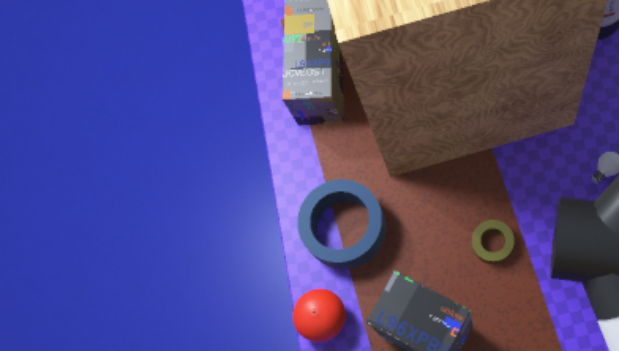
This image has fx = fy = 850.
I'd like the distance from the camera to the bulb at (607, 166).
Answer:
around 41.8 in
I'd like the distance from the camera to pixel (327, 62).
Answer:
around 43.6 in
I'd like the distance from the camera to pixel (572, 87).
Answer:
around 38.8 in
